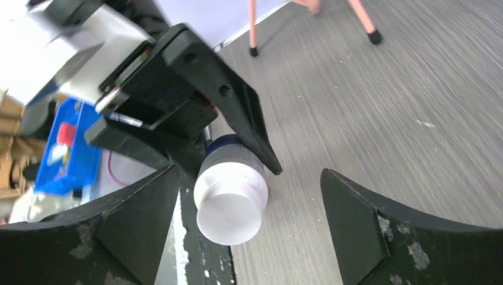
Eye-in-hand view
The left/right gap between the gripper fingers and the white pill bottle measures 0.009 m to the left.
